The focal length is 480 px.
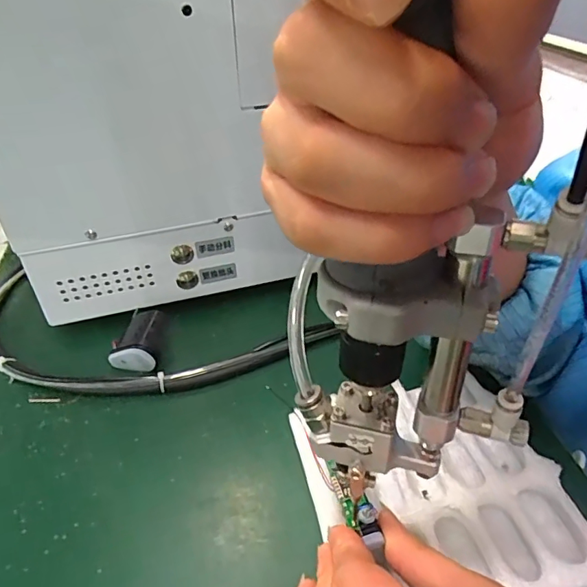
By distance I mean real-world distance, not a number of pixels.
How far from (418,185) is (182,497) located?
0.241 metres

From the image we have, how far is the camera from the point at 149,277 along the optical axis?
37.6 centimetres

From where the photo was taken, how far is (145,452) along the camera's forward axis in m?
0.303

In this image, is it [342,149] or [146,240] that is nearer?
[342,149]

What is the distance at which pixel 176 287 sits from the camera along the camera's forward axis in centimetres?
38.9

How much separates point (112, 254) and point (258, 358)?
13.4 cm

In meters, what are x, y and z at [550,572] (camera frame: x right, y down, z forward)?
(0.117, 0.127, 0.222)

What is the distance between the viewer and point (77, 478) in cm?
28.9

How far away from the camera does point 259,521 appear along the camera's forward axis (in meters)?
0.266

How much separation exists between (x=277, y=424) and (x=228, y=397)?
0.044 metres

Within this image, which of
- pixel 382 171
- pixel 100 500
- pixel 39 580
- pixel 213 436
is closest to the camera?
pixel 382 171

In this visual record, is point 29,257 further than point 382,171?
Yes

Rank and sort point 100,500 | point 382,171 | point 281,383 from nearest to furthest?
point 382,171 < point 100,500 < point 281,383

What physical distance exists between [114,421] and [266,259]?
0.169 meters

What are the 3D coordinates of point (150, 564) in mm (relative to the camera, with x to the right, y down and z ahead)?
(-74, 140, 248)

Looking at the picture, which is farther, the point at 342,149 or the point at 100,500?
the point at 100,500

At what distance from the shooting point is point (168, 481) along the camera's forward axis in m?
0.287

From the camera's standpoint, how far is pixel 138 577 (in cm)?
24.3

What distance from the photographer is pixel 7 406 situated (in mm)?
332

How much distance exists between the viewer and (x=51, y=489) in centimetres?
28.3

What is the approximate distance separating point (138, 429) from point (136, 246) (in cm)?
13.3

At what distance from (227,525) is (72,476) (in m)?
0.103

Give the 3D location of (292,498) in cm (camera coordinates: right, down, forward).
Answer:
(0.0, 11.7, 27.6)
